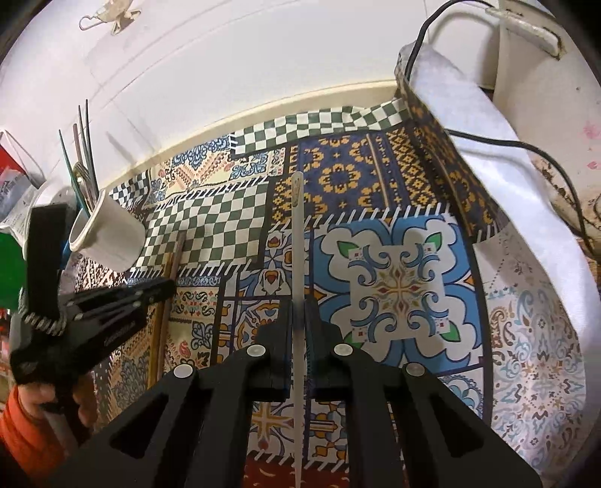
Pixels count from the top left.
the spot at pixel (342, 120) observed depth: 25.7 cm
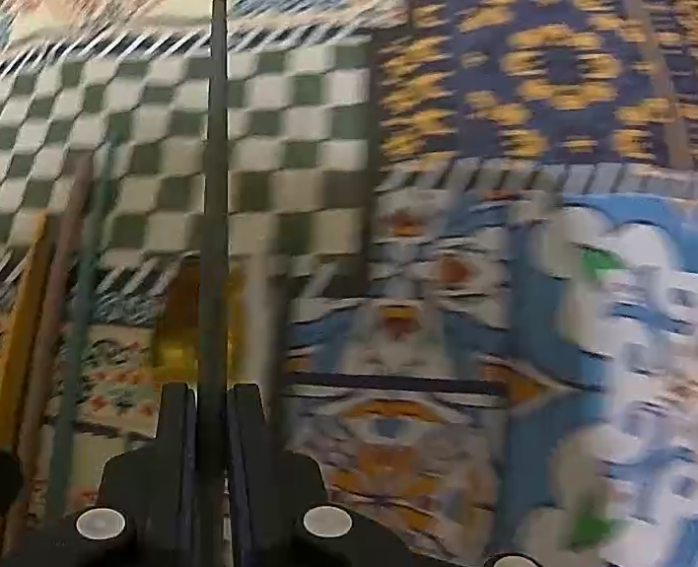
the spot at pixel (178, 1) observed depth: 24.2 cm
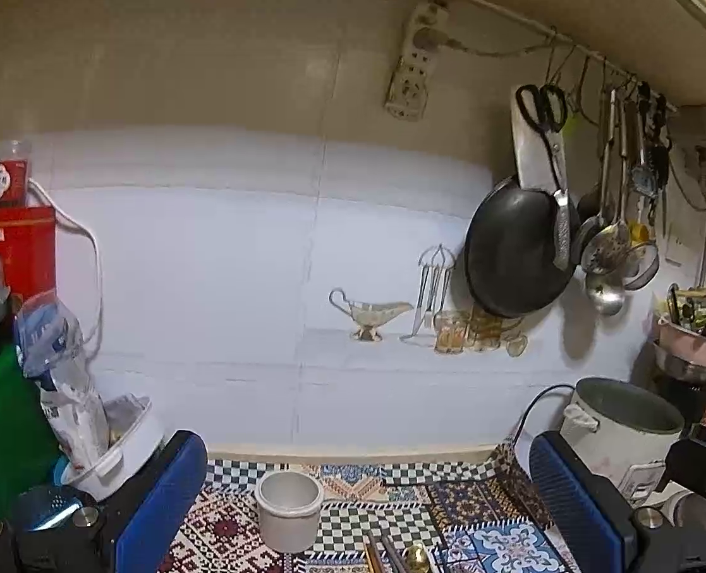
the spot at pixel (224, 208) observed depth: 53.0 cm
